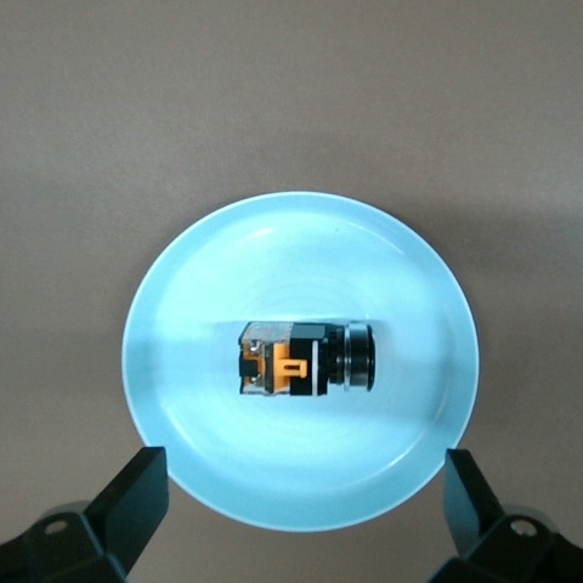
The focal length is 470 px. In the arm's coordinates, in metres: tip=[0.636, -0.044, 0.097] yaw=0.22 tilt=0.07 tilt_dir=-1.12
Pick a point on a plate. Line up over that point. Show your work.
Plate: at (187, 305)
Going straight down, the gripper lands at: (314, 379)
Offset right in the picture ≈ -0.067 m
Offset up in the picture ≈ 0.045 m
Picture right, in the arm's axes = (cos(yaw), sin(yaw)) = (cos(0.22), sin(0.22)) = (0.976, 0.218)
Picture up, in the arm's axes = (-sin(yaw), cos(yaw)) = (-0.218, 0.976)
Move = offset right · picture right + offset up · picture up = -0.067 · (0.976, 0.218) + 0.045 · (-0.218, 0.976) = (-0.075, 0.029) m
Goal = tip + move = (0.636, -0.044) + (-0.075, 0.029) = (0.561, -0.015) m
Length of the move = √((-0.075)² + 0.029²) = 0.080 m
Lined up to begin with (within 0.02 m)? 0.080 ≥ 0.02, so no
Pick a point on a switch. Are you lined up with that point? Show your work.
Switch: at (306, 361)
Going straight down, the gripper lands at: (314, 379)
Offset right in the picture ≈ -0.002 m
Offset up in the picture ≈ 0.022 m
Picture right, in the arm's axes = (cos(yaw), sin(yaw)) = (cos(0.22), sin(0.22)) = (0.976, 0.218)
Picture up, in the arm's axes = (-sin(yaw), cos(yaw)) = (-0.218, 0.976)
Move = offset right · picture right + offset up · picture up = -0.002 · (0.976, 0.218) + 0.022 · (-0.218, 0.976) = (-0.007, 0.021) m
Goal = tip + move = (0.636, -0.044) + (-0.007, 0.021) = (0.629, -0.023) m
Length of the move = √((-0.007)² + 0.021²) = 0.022 m
Lined up (within 0.02 m)? 0.022 ≥ 0.02, so no
